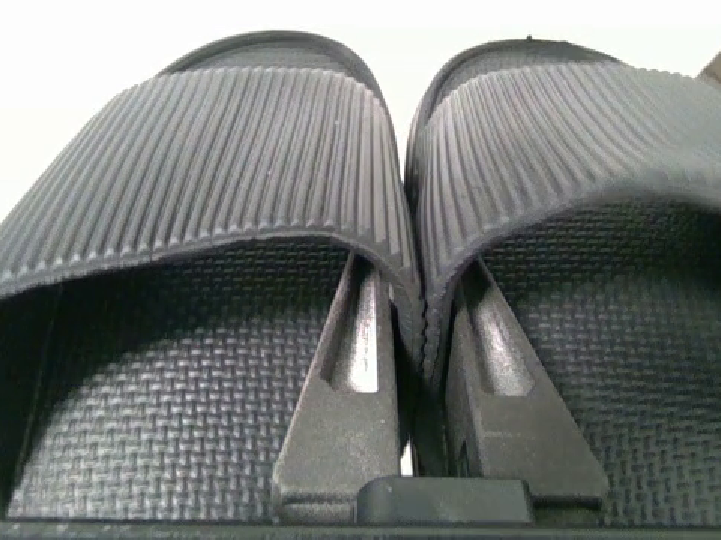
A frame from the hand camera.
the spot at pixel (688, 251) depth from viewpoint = 11.4 cm
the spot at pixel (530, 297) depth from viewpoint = 10.4 cm
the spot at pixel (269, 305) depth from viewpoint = 10.0 cm
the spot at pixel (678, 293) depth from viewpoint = 11.0 cm
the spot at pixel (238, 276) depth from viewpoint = 10.2 cm
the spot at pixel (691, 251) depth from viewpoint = 11.4 cm
